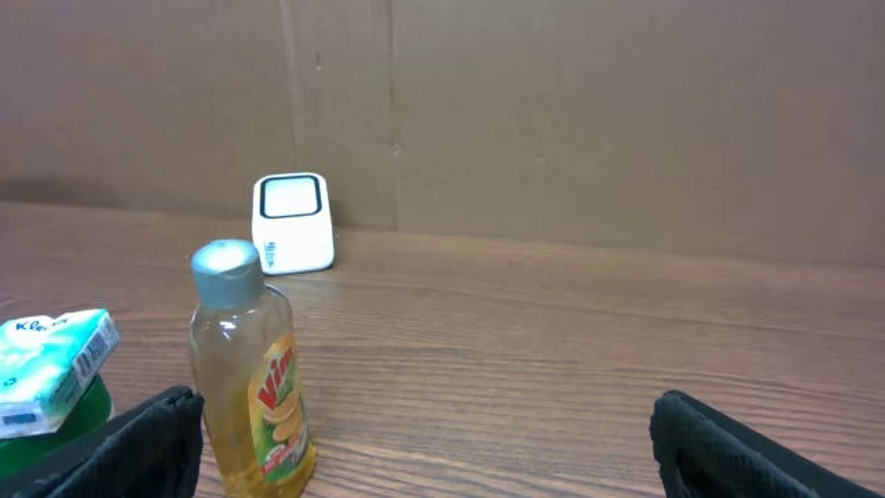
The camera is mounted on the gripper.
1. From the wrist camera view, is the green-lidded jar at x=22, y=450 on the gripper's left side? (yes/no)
Yes
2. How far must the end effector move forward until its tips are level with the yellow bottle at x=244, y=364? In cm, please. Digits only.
10.8
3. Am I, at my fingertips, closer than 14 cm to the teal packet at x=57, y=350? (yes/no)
No
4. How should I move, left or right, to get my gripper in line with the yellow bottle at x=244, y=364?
left
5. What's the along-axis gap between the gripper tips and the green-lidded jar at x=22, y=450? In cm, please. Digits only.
8.5
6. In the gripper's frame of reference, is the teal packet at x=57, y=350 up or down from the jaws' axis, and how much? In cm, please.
down 7.3
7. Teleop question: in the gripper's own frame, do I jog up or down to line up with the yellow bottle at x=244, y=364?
down
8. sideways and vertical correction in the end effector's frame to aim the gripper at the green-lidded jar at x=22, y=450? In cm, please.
left 20.5, down 11.1
